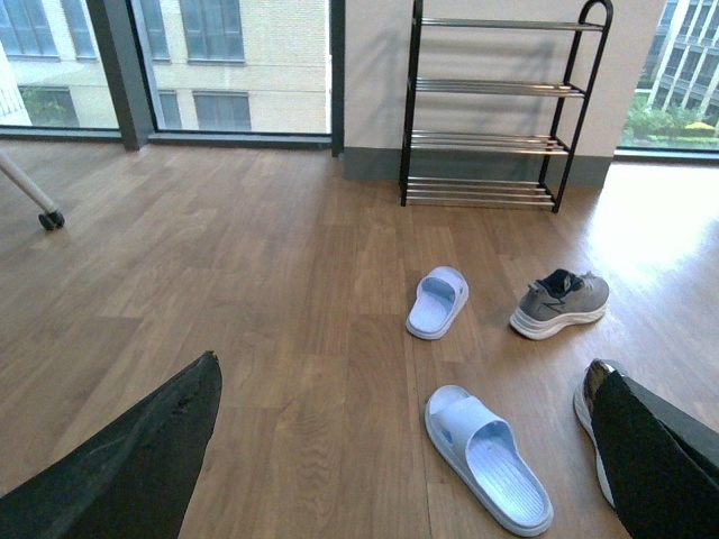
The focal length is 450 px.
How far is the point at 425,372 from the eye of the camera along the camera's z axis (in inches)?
31.74

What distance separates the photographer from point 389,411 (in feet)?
2.398

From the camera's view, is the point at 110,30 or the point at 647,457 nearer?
the point at 647,457

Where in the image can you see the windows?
(225,57)

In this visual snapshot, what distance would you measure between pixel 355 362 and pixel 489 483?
31.1 centimetres

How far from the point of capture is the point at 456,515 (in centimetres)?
58.9

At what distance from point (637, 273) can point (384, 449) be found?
2.671 ft

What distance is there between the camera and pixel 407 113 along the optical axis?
51.37 inches

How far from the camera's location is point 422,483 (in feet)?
2.057

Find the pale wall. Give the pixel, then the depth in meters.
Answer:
[371,80], 1.388 meters

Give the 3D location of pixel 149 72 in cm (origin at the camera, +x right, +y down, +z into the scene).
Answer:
(-84.9, -82.7, 180.5)

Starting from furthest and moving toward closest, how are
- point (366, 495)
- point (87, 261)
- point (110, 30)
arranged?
point (110, 30)
point (87, 261)
point (366, 495)

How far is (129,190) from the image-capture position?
1.517 m

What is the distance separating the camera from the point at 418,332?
86.0 cm

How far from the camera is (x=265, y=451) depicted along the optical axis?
0.661m

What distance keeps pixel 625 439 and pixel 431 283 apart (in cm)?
85.2

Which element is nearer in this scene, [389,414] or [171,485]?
[171,485]

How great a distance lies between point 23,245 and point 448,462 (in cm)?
120.8

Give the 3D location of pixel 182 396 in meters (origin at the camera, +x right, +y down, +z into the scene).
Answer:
(-0.033, 0.023, 0.083)
